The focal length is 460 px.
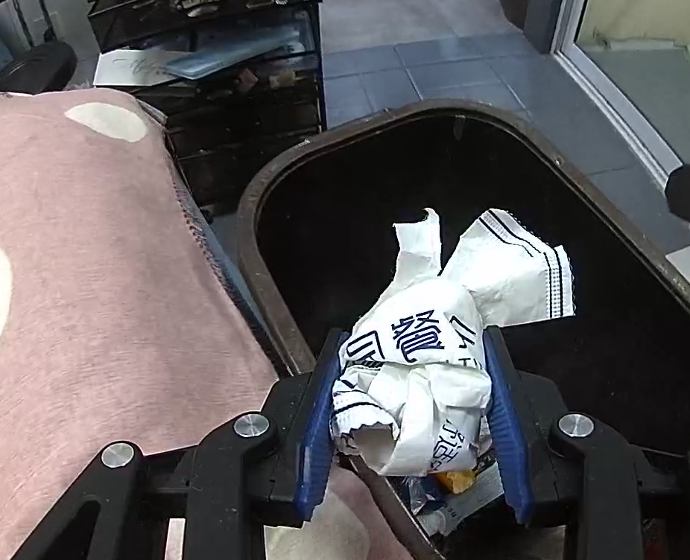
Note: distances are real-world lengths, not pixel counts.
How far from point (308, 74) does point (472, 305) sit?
62.3cm

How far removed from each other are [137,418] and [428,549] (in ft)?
0.395

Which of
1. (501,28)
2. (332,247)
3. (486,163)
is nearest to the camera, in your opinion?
(486,163)

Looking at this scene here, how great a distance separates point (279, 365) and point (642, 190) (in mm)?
1190

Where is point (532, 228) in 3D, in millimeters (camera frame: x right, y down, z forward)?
(134, -35, 309)

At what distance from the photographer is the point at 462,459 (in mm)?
104

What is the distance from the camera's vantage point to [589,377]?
0.322 m

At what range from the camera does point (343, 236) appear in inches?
13.80

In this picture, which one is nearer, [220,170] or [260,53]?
[260,53]

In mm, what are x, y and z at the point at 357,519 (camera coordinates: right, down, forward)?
(1, 86, 149)

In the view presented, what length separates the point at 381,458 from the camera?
0.344 ft

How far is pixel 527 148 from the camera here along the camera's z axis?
28.0 centimetres

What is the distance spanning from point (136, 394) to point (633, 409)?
1.021 feet

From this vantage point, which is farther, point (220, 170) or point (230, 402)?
point (220, 170)

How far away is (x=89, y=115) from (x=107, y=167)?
76 millimetres

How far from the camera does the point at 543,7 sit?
1.256 meters

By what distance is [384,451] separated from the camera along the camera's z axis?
4.11 inches

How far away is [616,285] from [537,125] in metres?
1.116

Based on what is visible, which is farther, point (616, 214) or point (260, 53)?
point (260, 53)

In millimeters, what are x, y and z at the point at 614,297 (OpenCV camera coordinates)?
(175, 16, 263)

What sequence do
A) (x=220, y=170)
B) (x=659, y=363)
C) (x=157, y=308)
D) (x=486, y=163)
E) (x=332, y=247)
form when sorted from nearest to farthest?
1. (x=157, y=308)
2. (x=659, y=363)
3. (x=486, y=163)
4. (x=332, y=247)
5. (x=220, y=170)

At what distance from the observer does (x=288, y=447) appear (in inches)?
3.19

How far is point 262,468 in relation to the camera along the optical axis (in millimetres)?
77
